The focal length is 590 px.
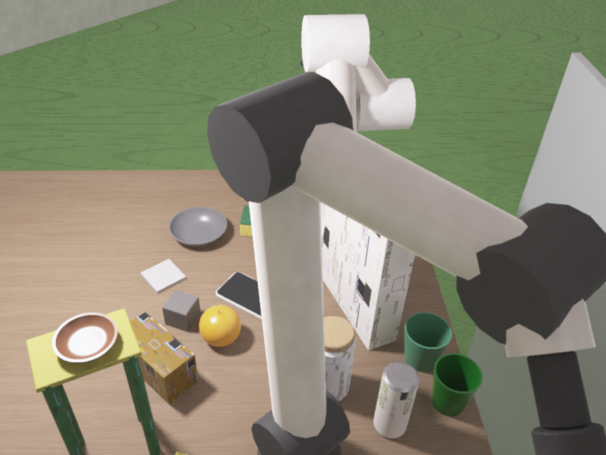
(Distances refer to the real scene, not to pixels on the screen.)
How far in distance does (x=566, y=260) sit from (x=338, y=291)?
65.7 centimetres

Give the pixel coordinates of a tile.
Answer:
[163,276]

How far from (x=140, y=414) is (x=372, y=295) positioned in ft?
1.333

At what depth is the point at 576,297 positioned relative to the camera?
0.493m

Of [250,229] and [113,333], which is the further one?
[250,229]

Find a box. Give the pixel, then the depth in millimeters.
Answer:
[163, 359], 942 millimeters

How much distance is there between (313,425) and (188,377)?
277mm

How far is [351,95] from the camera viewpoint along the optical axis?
1.155m

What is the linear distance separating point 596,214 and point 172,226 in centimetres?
89.4

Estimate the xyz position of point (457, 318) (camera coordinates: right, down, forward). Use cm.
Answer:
(59.4, 34.7, 226.5)

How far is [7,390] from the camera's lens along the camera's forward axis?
974 millimetres

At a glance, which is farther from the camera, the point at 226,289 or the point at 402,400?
the point at 226,289

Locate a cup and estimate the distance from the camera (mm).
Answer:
(455, 378), 983 mm

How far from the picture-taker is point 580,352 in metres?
1.305

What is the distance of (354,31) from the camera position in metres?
1.112

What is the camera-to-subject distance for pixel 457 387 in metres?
0.989

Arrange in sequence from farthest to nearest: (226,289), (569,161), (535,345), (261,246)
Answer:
(569,161), (226,289), (261,246), (535,345)

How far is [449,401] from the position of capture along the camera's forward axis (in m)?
0.929

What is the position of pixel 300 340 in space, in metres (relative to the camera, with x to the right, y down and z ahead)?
(-0.003, 0.130, 0.677)

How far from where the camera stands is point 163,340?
3.184 ft

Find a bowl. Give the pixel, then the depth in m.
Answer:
(85,337), 0.749 m
